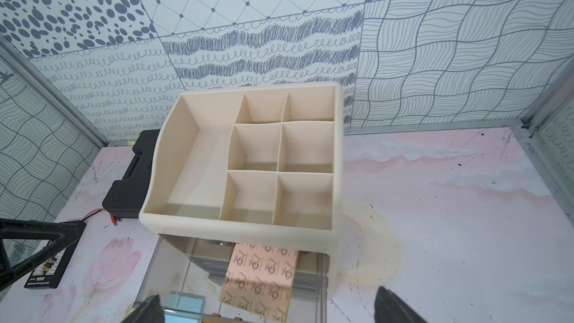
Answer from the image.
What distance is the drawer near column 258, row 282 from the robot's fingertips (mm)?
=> 172
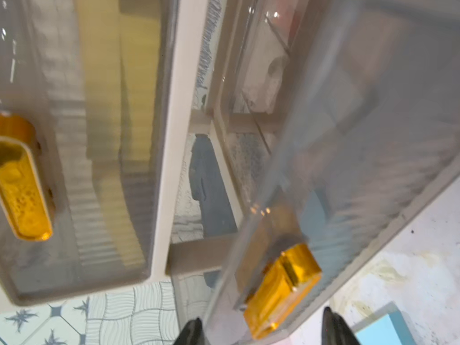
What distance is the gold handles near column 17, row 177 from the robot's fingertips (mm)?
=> 98
